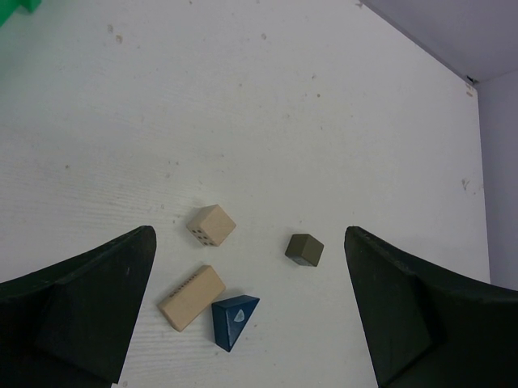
Prompt: Which edge of the image, right or left, should be trimmed inward to remove the dark grey cube at 304,250 while keeping the long tan block at 198,291?
Response: Right

Prompt: Suppose the robot spins its wrist half a turn around the camera's viewing axis. Would the tan cube at 211,225 then appear right or left of the dark grey cube at 304,250?
Response: Right

